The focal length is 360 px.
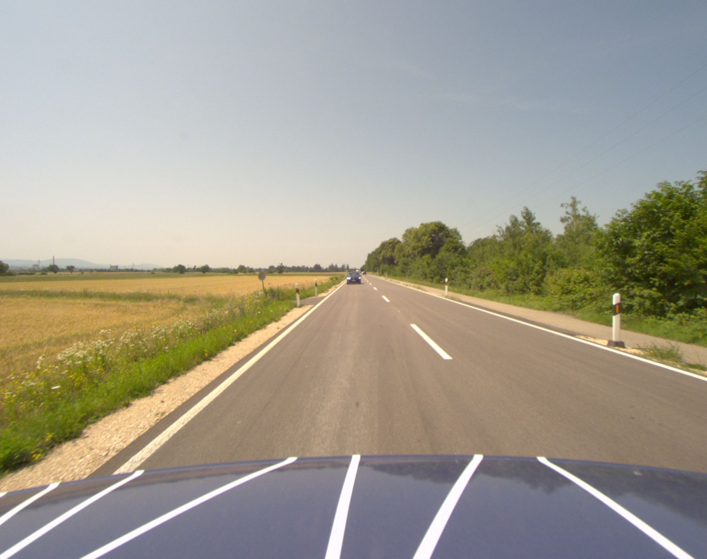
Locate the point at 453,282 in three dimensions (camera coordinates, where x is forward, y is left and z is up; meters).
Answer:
(36.06, -10.05, -0.31)

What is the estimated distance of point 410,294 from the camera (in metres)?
24.8

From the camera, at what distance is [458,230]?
2368 inches

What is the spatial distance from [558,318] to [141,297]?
27043 mm

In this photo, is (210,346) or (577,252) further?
(577,252)

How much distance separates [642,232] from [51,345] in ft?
57.2

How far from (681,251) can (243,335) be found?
12947 mm

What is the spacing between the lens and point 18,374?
6439 mm

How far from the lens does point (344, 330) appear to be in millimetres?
10319

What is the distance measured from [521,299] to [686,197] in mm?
9104

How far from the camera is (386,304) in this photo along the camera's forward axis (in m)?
17.5

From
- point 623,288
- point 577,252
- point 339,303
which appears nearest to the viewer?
point 623,288

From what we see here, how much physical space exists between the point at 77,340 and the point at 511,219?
7318cm

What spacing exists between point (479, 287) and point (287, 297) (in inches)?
595

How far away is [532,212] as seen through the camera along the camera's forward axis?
70947 mm

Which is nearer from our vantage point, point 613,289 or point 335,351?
point 335,351

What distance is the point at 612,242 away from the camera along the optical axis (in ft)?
40.5

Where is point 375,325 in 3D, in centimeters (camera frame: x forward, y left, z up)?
(1097, -69, -139)

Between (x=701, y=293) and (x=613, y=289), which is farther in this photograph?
(x=613, y=289)

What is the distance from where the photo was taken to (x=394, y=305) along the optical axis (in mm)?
17202

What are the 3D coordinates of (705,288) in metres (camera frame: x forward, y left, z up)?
(10.53, -10.37, -0.26)

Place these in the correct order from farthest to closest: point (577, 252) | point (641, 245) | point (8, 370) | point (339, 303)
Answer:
point (577, 252), point (339, 303), point (641, 245), point (8, 370)

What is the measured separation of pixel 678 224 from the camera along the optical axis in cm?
1102
